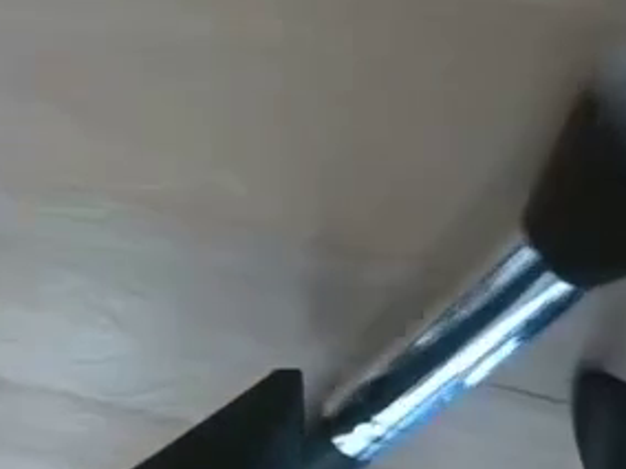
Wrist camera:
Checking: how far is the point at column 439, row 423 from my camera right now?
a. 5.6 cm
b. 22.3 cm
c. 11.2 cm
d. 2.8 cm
c
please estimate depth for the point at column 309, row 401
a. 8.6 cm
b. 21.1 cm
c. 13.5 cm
a
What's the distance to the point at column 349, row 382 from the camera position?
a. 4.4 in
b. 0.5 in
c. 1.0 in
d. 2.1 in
a
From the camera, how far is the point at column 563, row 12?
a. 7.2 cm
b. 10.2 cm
a
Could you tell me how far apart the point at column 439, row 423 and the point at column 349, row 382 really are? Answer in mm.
16 mm
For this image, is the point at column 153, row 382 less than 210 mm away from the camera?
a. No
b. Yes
b
